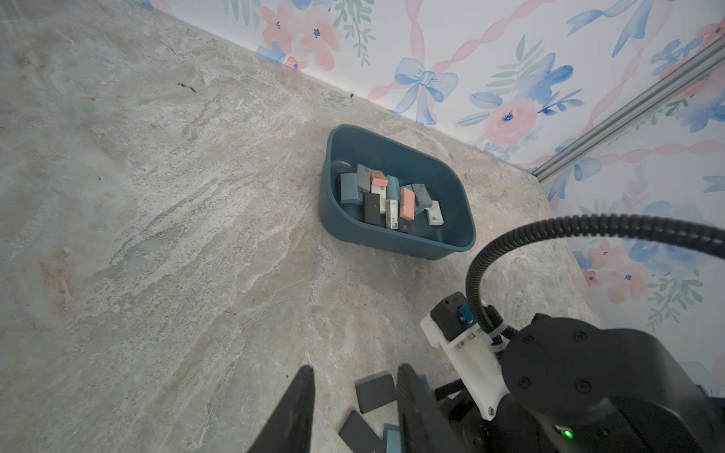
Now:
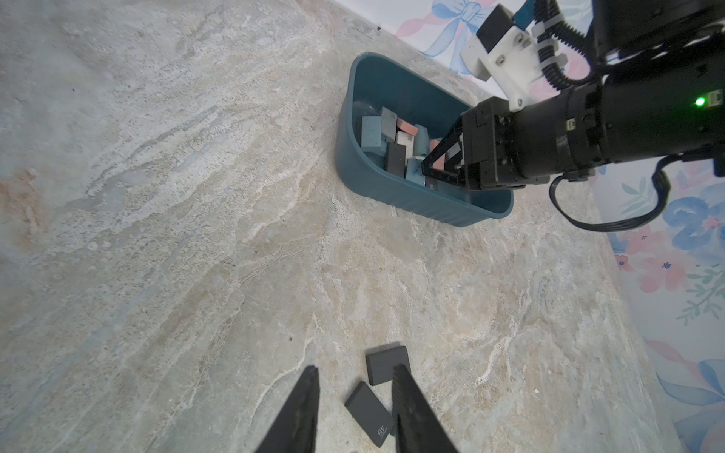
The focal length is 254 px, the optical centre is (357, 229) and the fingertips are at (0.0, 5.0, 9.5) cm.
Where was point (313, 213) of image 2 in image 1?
[302, 261]
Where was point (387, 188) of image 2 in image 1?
[364, 235]
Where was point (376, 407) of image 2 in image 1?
[368, 434]
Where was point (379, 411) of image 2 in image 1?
[371, 437]
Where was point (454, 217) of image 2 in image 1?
[426, 253]
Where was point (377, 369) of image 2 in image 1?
[366, 398]
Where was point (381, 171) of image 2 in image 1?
[357, 222]
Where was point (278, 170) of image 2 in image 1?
[271, 226]
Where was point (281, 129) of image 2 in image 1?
[271, 191]
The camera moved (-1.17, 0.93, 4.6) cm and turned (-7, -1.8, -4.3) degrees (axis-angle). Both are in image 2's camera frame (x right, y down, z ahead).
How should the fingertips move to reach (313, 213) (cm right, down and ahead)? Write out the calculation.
Match in image 1: (302, 261)
Lens distortion: small, but non-square pixels can throw off triangulation
Depth ~ 27.2 cm
Right of the camera = (x - centre x) * depth / focal length = (313 - 357) * 27.2 / 254 = -4.7 cm
Down from the camera = (y - centre y) * depth / focal length = (213 - 229) * 27.2 / 254 = -1.7 cm
From the fingertips = (right, down, depth) - fingertips = (-4.7, -1.7, 27.2) - (0.0, 5.0, 9.5) = (-4.7, -6.7, 17.7) cm
Between the fingers? no
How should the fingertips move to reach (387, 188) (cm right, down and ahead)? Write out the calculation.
Match in image 1: (364, 235)
Lens distortion: small, but non-square pixels can throw off triangulation
Depth ~ 27.1 cm
Right of the camera ~ 3.1 cm
Down from the camera ~ -4.1 cm
From the fingertips = (right, down, depth) - fingertips = (3.1, -4.1, 27.1) - (0.0, 5.0, 9.5) = (3.1, -9.1, 17.6) cm
Between the fingers? no
